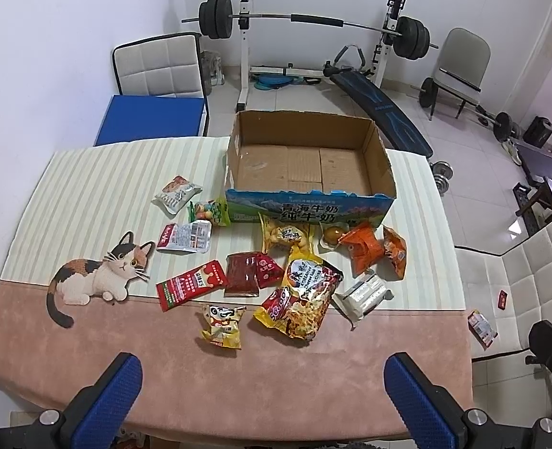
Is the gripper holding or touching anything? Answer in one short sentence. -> No, the gripper doesn't appear to be holding anything.
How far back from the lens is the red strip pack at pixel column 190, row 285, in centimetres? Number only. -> 52.3
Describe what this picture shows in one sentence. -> A table with a striped and brown surface holds an open cardboard box and a scatter of colourful snack packets, with a cat picture on the left and a barbell and bench in the background.
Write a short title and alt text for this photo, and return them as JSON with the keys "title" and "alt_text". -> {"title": "Snacks on a Table", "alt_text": "Assorted packaged snacks and an open cardboard box on a table with a cat picture, with chairs and weightlifting equipment behind it."}
